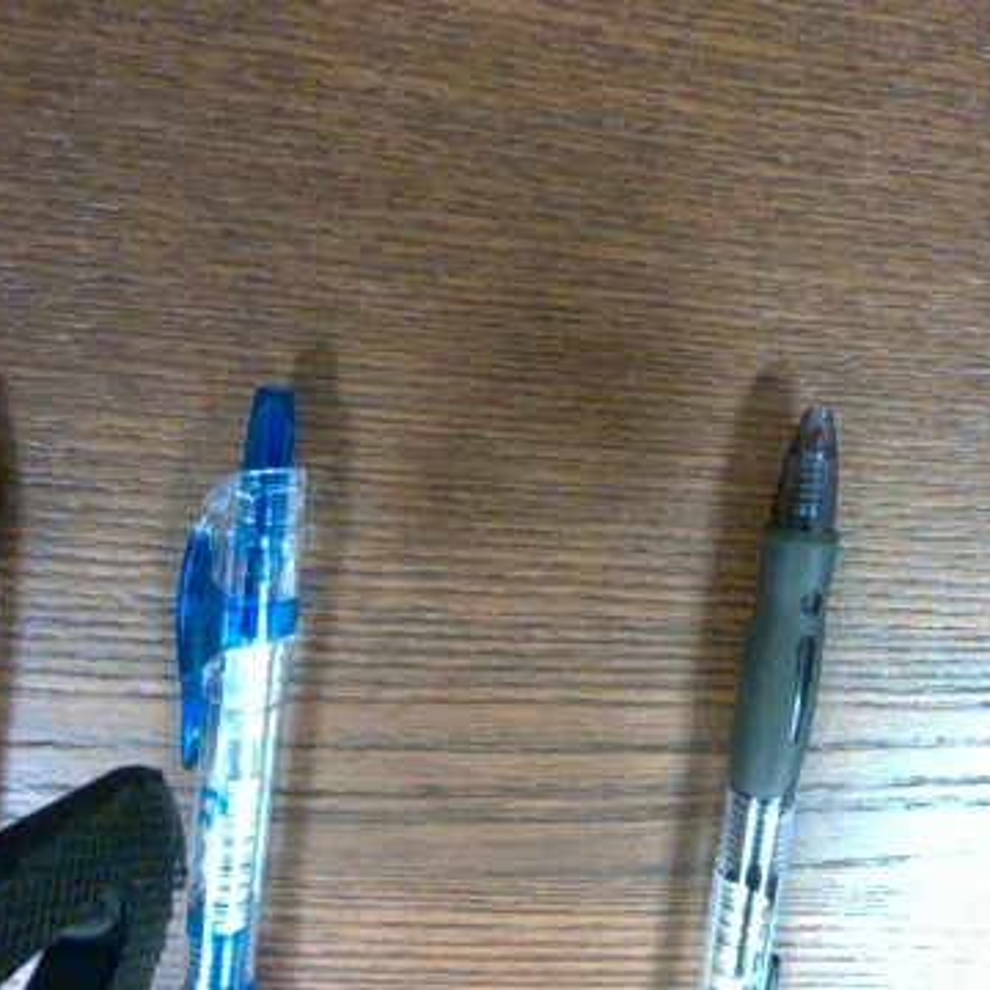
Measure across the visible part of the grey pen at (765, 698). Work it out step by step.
Actual size ≈ 1.1 cm
Edges: (737, 694), (813, 705)
Apparent size = √((813 − 737)² + (705 − 694)²) = 77 px
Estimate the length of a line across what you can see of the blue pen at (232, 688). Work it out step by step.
Actual size ≈ 1.4 cm
Edges: (180, 685), (282, 691)
Apparent size = √((282 − 180)² + (691 − 685)²) = 102 px
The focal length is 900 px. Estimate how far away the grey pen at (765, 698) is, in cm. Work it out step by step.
Distance from the camera = focal length × actual size ÷ apparent size = 900 × 1.1 ÷ 77 = 12.9 cm
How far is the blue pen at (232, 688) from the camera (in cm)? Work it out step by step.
Distance from the camera = focal length × actual size ÷ apparent size = 900 × 1.4 ÷ 102 = 12.4 cm
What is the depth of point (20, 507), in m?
0.12
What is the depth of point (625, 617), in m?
0.13
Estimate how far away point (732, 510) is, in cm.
13.2
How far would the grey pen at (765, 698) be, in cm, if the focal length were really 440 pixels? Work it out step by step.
Distance from the camera = focal length × actual size ÷ apparent size = 440 × 1.1 ÷ 77 = 6.3 cm
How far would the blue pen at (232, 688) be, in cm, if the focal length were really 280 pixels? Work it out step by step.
Distance from the camera = focal length × actual size ÷ apparent size = 280 × 1.4 ÷ 102 = 3.8 cm
